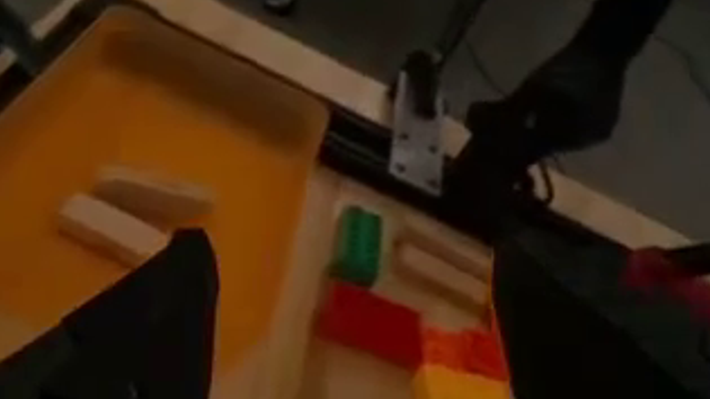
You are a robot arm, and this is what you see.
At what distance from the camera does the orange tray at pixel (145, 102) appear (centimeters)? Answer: ~58.8 centimeters.
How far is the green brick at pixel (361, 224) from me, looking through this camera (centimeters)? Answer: ~55.9 centimeters.
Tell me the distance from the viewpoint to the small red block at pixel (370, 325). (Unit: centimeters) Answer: ~48.2 centimeters.
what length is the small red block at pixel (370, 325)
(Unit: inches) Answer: ~2.7 inches.
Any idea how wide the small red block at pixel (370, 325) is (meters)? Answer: ~0.038 meters.
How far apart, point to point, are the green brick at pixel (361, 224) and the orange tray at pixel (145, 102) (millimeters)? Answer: ~198 millimeters.
